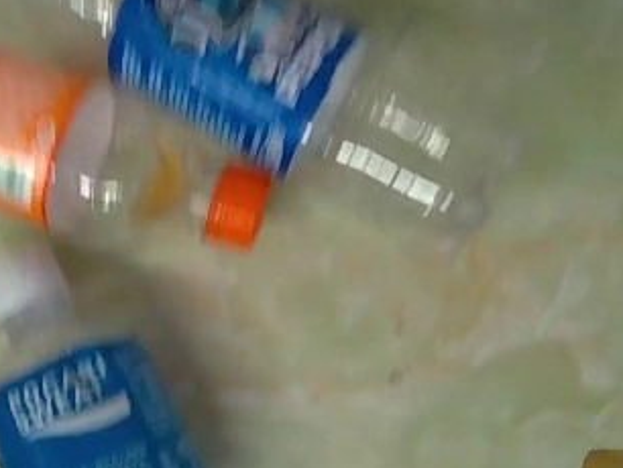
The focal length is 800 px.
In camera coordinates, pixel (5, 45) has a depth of 32.3 centimetres.
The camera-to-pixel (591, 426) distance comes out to 30.6 centimetres.
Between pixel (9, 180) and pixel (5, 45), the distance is 8.9 centimetres.
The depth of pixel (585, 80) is 31.5 centimetres.
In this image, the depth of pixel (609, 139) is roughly 31.3 centimetres.
